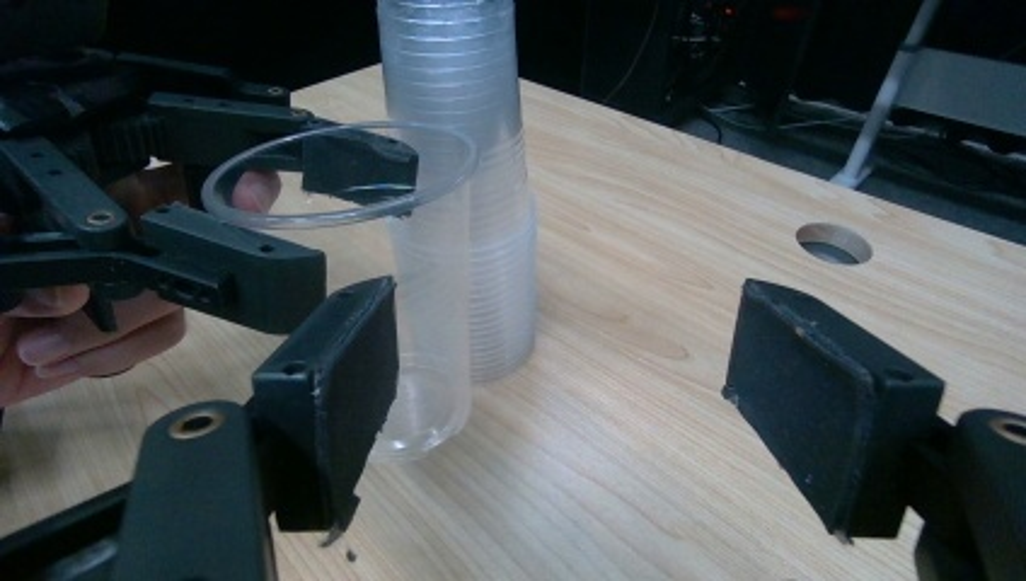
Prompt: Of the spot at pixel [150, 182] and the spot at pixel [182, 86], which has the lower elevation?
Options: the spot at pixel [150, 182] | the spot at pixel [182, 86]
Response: the spot at pixel [150, 182]

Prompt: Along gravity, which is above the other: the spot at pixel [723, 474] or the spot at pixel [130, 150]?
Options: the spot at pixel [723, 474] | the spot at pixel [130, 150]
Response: the spot at pixel [130, 150]

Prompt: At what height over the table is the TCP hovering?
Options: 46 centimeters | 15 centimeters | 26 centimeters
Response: 15 centimeters

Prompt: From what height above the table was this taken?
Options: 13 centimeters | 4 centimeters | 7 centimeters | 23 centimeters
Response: 23 centimeters

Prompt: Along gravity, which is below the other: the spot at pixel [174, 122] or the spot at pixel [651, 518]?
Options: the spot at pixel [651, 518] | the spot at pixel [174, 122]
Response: the spot at pixel [651, 518]

